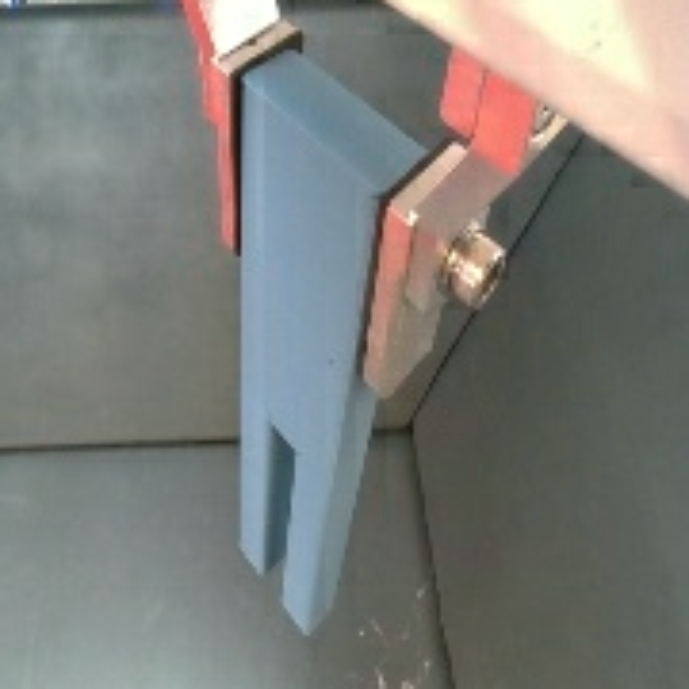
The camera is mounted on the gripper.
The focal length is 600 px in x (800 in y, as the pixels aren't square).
Question: Depth to the spot at (105, 170), please. Don't use digits.
Answer: thirty-eight centimetres

Question: How far is the spot at (442, 373) from where the picture was taken? Don't use digits.
Answer: forty-two centimetres

Question: What is the depth value of the spot at (47, 545)? Don't use digits.
Answer: thirty-six centimetres

Question: The spot at (403, 269) to the spot at (499, 377), how far? Don't use digits.
Answer: twenty-nine centimetres

Question: Do you think the spot at (403, 269) or the spot at (499, 377) is closer to the camera?
Answer: the spot at (403, 269)

Question: Estimate the real-world distance between the spot at (419, 243) and the spot at (47, 545). Don't use digits.
Answer: thirty-four centimetres

Question: Work out how far the spot at (419, 243) is from the camera's viewpoint. Don't use digits.
Answer: eleven centimetres

Question: Need depth of the spot at (403, 220) from the camera. Don't use digits.
Answer: eleven centimetres

